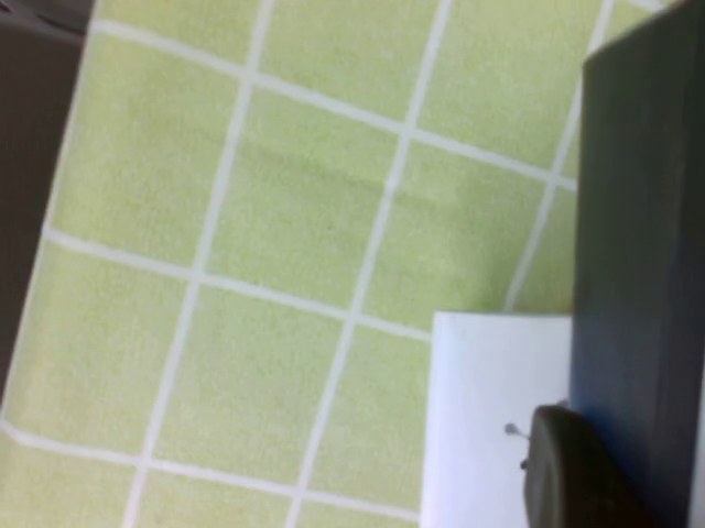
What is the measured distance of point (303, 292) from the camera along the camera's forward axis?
6.80 inches

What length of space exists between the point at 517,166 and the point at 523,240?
0.020 m

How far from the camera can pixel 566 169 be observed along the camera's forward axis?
0.178m

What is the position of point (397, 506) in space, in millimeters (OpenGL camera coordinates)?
(15, -66, -187)

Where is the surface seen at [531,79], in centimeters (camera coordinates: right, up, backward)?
(4.8, 5.0, -17.2)

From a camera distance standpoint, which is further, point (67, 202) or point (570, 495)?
point (67, 202)

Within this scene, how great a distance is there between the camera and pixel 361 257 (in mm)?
174

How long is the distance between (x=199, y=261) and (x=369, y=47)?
0.222ft

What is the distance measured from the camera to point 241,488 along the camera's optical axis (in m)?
0.180

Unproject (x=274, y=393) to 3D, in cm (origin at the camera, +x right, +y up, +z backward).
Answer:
(-1.8, -3.2, -17.6)

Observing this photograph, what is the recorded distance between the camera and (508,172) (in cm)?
17.6

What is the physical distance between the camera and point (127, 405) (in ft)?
0.562

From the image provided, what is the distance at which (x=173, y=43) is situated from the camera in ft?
0.518

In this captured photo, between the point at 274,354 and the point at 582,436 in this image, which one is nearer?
the point at 582,436

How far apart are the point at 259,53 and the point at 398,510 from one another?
12.8 cm

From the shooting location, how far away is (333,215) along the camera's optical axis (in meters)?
0.170

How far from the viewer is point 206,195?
0.165 m

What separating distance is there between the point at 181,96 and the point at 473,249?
0.084 meters

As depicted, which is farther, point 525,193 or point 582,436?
point 525,193

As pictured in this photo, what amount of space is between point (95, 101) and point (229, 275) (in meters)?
0.052
